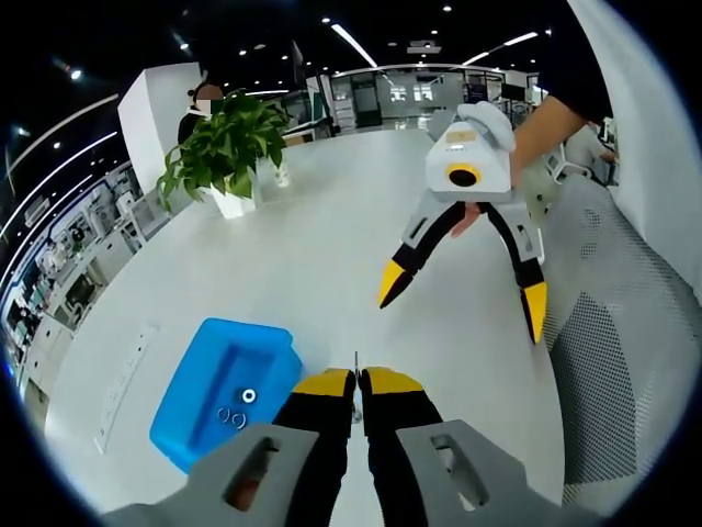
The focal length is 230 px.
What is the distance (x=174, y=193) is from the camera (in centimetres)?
203.3

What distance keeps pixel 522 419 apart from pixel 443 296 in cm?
17.1

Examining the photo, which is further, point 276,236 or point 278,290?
point 276,236

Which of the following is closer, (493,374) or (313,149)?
(493,374)

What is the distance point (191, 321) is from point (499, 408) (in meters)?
0.420

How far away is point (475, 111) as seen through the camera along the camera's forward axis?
0.138m

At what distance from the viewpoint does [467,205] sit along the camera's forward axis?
21.5cm

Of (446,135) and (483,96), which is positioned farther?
(483,96)

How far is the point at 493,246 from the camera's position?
313 millimetres

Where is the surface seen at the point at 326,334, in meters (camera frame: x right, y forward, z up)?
(-0.033, 0.250, -0.079)

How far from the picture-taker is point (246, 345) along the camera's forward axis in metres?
0.231

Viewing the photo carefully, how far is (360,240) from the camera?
38.3 centimetres

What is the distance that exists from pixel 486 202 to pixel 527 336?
0.150 metres

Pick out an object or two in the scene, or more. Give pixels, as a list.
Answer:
- dark ceiling (221, 33)

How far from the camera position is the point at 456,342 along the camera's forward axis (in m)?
0.212

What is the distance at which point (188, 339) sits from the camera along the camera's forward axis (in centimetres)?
26.5

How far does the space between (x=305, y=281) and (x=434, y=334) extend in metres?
0.191

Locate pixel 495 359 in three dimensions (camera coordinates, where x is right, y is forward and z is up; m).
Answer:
(0.138, 0.185, -0.095)
